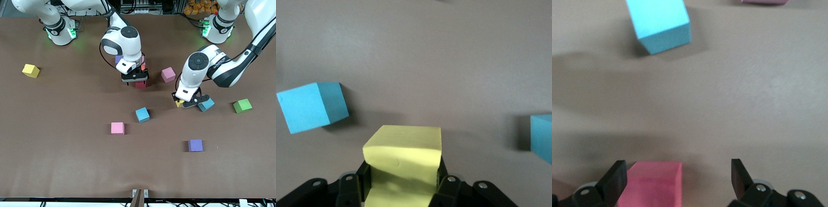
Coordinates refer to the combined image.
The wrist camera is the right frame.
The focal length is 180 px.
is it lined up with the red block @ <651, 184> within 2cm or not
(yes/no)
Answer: no
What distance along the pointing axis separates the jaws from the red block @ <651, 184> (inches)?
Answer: Approximately 0.4in.
